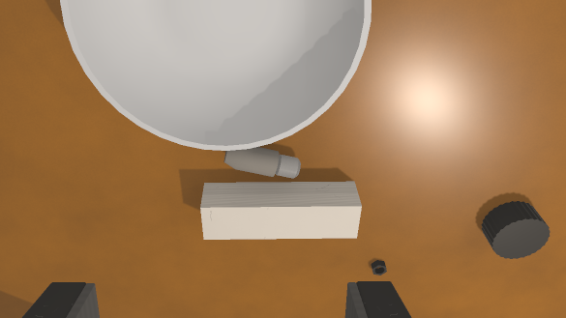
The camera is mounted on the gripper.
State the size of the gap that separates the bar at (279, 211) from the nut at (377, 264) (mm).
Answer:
approx. 50 mm
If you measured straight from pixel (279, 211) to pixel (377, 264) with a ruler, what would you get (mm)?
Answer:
approx. 99 mm
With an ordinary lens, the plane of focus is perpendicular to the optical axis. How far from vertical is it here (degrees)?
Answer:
approx. 55°
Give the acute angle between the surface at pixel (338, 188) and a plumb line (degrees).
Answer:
approx. 0°
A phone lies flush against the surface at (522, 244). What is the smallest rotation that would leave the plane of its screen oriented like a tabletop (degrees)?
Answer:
approx. 0°
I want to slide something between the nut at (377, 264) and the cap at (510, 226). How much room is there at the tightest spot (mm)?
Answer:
approx. 68 mm
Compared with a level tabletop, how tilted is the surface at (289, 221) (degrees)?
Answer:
approx. 0°
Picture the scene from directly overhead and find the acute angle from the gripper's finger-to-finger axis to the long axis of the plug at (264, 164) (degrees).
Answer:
approx. 14°
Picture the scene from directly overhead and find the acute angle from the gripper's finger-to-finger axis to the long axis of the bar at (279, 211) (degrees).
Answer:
approx. 0°
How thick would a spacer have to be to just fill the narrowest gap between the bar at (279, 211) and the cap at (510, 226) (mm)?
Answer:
approx. 89 mm
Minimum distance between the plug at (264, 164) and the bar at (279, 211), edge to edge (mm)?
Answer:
approx. 10 mm
